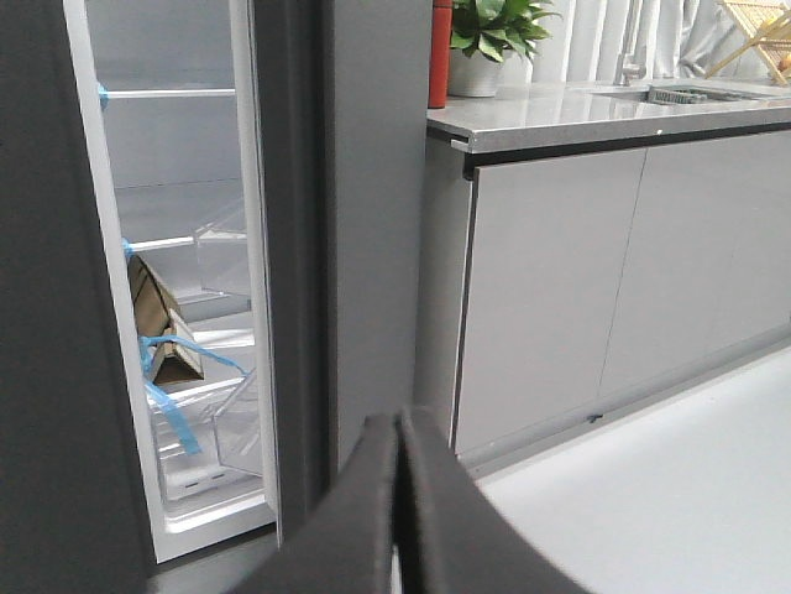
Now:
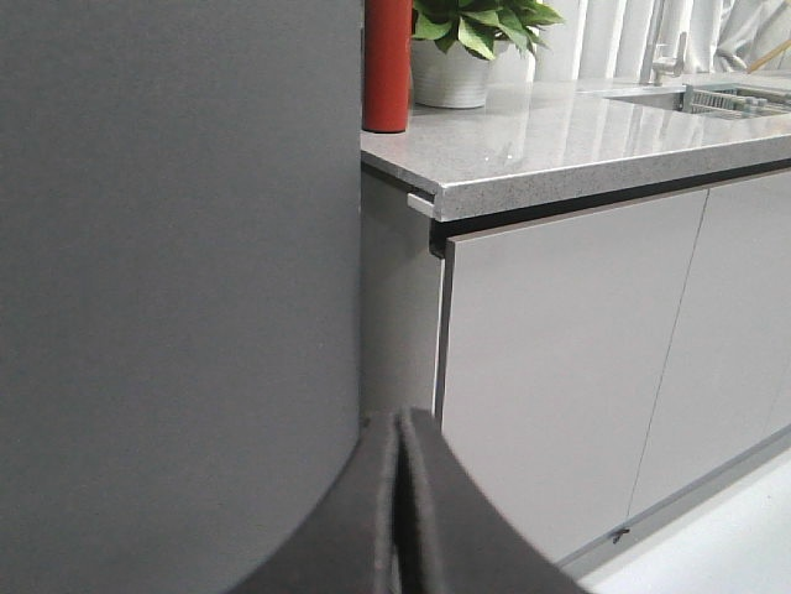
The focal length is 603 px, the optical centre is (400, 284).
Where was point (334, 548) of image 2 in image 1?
on the gripper
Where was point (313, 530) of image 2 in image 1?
on the gripper
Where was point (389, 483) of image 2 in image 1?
on the gripper
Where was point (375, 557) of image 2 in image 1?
on the gripper
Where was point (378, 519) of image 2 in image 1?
on the gripper
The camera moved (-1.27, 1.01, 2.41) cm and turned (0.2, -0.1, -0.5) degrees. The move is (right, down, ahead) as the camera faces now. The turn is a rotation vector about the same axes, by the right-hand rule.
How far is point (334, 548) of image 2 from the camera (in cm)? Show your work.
In image 1: it moves with the camera, so can't triangulate
Estimated depth ≈ 7.0 cm
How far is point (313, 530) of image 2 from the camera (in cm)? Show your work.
In image 1: it moves with the camera, so can't triangulate
Estimated depth ≈ 7.5 cm
